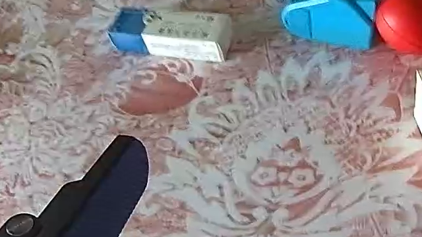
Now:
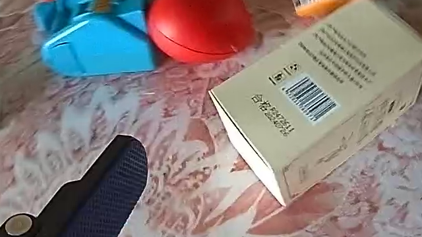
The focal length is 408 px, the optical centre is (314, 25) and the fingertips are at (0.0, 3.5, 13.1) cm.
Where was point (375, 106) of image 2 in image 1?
out of view
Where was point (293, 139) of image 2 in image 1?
out of view
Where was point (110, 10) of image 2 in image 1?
out of view
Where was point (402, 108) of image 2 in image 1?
out of view
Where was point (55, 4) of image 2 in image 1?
out of view
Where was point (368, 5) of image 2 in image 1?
out of view
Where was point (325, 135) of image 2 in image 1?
out of view
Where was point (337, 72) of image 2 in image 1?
out of view
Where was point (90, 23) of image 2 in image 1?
[330, 1]
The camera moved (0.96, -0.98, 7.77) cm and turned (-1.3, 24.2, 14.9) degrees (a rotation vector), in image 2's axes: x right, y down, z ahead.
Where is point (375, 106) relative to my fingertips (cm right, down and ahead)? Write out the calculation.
Match in image 1: out of view, so can't triangulate
Estimated depth ≈ 18.4 cm
Right of the camera = (x - centre x) * depth / focal length = (375 - 314) * 18.4 / 408 = 2.8 cm
Down from the camera = (y - centre y) * depth / focal length = (106 - 25) * 18.4 / 408 = 3.7 cm
From the fingertips = (right, down, depth) - fingertips = (2.8, 3.7, 18.4) - (0.0, 3.5, 13.1) = (2.8, 0.2, 5.3) cm
If I closed now, would that point be between the fingertips? no
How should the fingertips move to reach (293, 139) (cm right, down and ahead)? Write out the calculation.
Match in image 1: out of view, so can't triangulate
Estimated depth ≈ 16.4 cm
Right of the camera = (x - centre x) * depth / focal length = (293 - 314) * 16.4 / 408 = -0.8 cm
Down from the camera = (y - centre y) * depth / focal length = (139 - 25) * 16.4 / 408 = 4.6 cm
From the fingertips = (right, down, depth) - fingertips = (-0.8, 4.6, 16.4) - (0.0, 3.5, 13.1) = (-0.8, 1.1, 3.3) cm
If I closed now, would that point be between the fingertips? no
